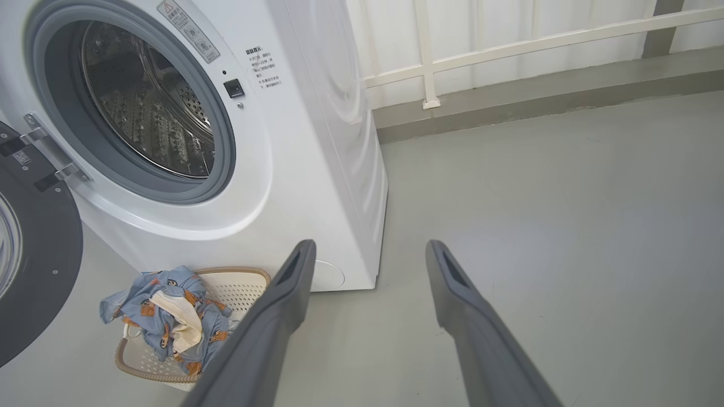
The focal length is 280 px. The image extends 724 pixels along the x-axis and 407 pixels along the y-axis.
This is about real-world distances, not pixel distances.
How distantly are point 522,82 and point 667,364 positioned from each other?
1.070m

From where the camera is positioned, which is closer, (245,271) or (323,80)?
(323,80)

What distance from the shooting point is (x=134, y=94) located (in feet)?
2.060

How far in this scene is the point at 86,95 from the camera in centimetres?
48.1

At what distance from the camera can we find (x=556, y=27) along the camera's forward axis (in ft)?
3.213

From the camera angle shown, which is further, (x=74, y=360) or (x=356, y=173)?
(x=74, y=360)

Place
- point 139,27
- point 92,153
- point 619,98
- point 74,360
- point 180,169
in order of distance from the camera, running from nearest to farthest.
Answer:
point 139,27, point 92,153, point 180,169, point 74,360, point 619,98

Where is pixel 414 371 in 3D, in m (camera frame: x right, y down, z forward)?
(0.089, 0.290, 0.473)

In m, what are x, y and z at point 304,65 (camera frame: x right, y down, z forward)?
(-0.079, -0.182, 0.379)

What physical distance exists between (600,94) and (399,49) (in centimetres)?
72.8

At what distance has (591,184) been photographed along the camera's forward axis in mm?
690

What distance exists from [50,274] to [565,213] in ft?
3.404

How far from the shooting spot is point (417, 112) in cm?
116.1

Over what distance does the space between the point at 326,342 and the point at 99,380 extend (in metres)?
0.562

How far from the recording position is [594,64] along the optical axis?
3.577 feet

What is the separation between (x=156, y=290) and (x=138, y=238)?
0.407 ft

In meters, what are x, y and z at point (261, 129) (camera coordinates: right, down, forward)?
(-0.146, -0.103, 0.405)

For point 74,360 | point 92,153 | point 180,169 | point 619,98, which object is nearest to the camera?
point 92,153

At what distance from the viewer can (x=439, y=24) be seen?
1.047 m

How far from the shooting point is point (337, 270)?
572mm

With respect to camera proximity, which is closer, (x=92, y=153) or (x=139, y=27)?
(x=139, y=27)

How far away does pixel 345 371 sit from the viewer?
1.654 ft

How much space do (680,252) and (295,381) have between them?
0.746 meters
